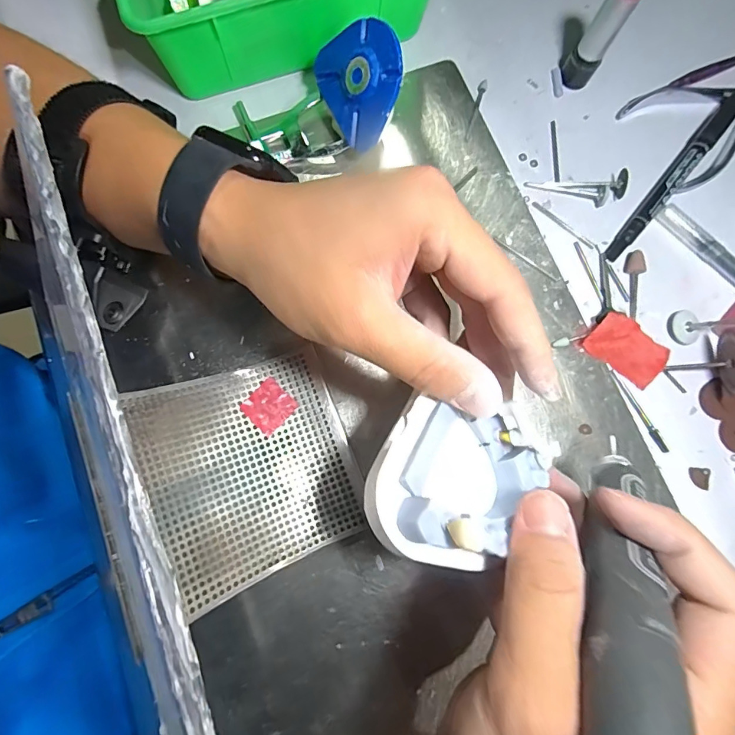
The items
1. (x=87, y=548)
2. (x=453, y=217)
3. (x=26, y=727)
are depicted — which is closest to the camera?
(x=453, y=217)

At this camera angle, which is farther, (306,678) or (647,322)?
(647,322)

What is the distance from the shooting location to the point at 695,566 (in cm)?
14.7

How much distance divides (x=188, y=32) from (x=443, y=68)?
0.511 ft

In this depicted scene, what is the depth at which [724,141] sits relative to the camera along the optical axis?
10.56 inches

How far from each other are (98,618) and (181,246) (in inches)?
8.46

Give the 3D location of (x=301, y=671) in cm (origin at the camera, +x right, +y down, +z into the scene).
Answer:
(-3.3, 14.6, 21.7)

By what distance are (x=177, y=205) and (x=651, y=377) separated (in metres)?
0.25

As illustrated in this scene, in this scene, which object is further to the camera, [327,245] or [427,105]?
[427,105]

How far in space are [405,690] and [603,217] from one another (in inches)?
10.91

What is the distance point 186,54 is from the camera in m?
0.23

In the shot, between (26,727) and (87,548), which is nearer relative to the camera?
(26,727)

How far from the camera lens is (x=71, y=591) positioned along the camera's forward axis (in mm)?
243

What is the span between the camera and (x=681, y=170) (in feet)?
0.85

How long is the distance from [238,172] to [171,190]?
2.8 centimetres

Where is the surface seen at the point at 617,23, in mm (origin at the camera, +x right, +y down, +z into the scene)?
(136, -189, 239)

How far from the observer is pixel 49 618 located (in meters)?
0.23

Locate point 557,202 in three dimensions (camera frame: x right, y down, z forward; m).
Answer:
(0.114, -0.100, 0.266)

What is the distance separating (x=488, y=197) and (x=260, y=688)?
28.9 cm

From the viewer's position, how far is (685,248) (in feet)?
0.86

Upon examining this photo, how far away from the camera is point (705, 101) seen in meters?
0.28

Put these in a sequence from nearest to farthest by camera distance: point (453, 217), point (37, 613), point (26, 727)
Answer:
1. point (453, 217)
2. point (26, 727)
3. point (37, 613)

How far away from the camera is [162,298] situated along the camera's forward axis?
246mm
